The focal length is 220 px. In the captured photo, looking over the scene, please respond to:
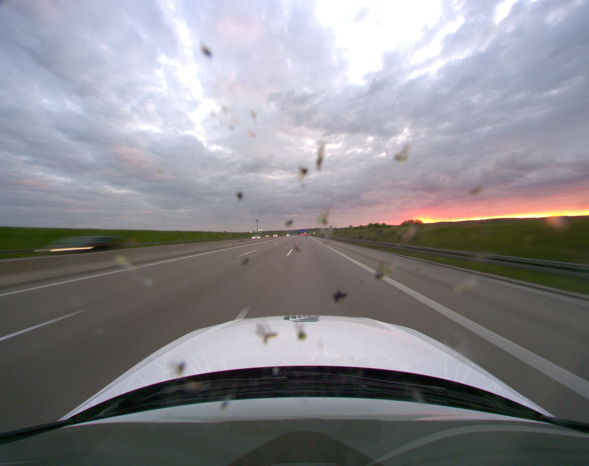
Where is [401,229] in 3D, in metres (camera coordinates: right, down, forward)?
(10.63, -0.19, 22.75)

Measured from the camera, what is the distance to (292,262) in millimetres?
11497

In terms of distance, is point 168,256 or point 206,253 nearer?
point 168,256

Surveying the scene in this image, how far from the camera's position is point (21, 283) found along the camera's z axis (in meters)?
7.32

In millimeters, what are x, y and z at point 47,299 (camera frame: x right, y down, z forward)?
(-6127, 1640, 5385)

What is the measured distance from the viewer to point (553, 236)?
8.41 m

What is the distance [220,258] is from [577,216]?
16.9 metres

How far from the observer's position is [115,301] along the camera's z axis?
16.7ft

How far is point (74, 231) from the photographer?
109ft

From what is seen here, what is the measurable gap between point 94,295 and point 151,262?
746 cm

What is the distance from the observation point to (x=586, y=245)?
7.25 m

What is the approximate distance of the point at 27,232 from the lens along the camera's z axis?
2753cm

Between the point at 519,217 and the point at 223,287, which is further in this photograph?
the point at 519,217

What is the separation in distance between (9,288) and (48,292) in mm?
1894

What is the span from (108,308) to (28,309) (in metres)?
1.72

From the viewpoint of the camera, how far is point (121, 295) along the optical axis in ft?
18.7

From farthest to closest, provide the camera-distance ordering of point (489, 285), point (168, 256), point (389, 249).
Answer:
point (389, 249) → point (168, 256) → point (489, 285)

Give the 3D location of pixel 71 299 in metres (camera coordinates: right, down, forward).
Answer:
(-5.50, 1.62, 5.33)

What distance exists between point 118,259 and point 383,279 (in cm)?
1277

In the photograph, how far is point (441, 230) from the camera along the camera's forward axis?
16010 mm

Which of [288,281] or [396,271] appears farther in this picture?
[396,271]

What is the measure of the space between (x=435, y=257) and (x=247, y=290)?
9.90 metres

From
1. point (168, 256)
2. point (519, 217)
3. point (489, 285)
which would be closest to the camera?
point (489, 285)
